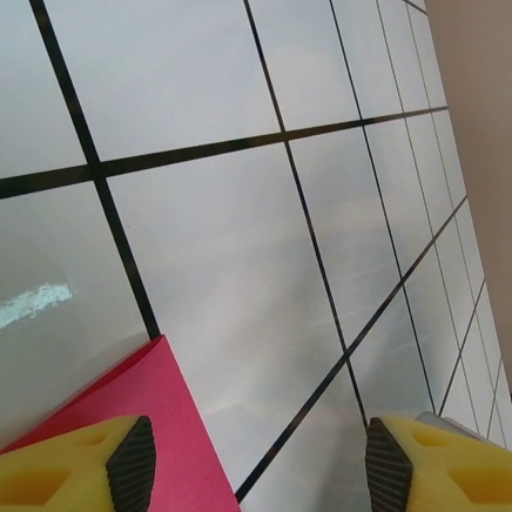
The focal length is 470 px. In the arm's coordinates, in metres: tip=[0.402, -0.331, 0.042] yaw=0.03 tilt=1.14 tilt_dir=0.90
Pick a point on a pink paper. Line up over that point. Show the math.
Pink paper: at (146, 385)
Spot straight below the gripper: (145, 433)
Offset right in the image ~ -0.003 m
Offset up in the image ~ 0.011 m
Image right, in the arm's axes = (cos(yaw), sin(yaw)) = (cos(0.03), sin(0.03)) = (1.000, 0.030)
Image up, in the arm's axes = (-sin(yaw), cos(yaw)) = (-0.030, 1.000)
Move = offset right * image right + offset up * image up = -0.003 * (1.000, 0.030) + 0.011 * (-0.030, 1.000) = (-0.003, 0.011) m
Target = tip + move = (0.402, -0.331) + (-0.003, 0.011) = (0.399, -0.320) m
Length of the move = sqrt((-0.003)**2 + 0.011**2) = 0.011 m
Lined up before moving (within 0.02 m)? 0.011 < 0.02, so yes
